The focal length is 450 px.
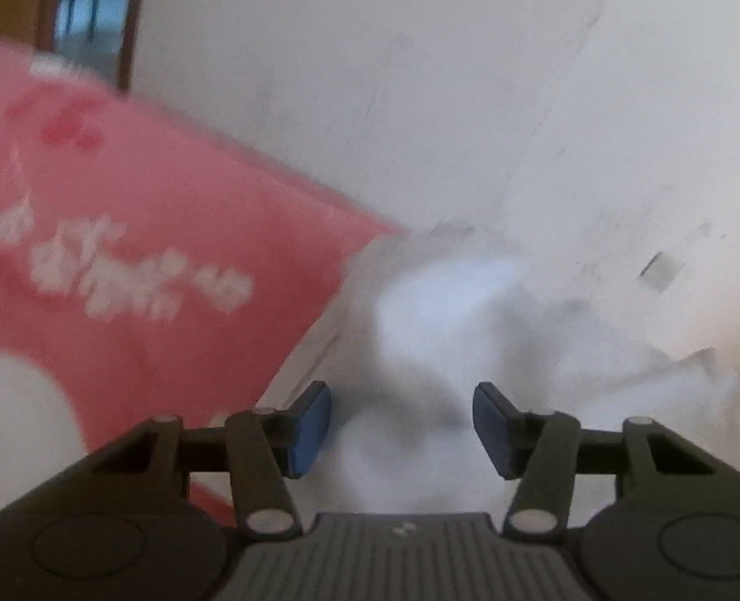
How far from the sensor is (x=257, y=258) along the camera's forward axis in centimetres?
28.4

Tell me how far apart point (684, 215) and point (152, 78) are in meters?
1.446

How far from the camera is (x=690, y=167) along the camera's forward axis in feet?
2.517

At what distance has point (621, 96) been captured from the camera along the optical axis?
756 millimetres

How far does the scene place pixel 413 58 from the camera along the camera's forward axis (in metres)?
0.863

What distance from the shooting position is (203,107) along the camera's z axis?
108.1 centimetres

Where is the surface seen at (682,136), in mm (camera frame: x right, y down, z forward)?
(662, -349, 742)

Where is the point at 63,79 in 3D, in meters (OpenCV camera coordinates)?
(-0.337, -0.232, 0.357)

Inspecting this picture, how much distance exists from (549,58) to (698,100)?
0.343 m

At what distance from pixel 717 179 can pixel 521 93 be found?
491mm

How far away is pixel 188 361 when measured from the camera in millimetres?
214

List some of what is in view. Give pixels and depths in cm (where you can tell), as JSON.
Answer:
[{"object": "pink blanket", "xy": [118, 249], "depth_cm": 24.5}, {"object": "white garment", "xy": [459, 333]}]

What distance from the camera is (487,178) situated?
3.133ft

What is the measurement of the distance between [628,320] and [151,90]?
4.830 feet

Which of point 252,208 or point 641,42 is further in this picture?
point 641,42

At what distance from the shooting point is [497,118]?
2.882ft

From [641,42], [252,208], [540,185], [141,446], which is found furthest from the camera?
[540,185]

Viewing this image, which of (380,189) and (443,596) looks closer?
(443,596)
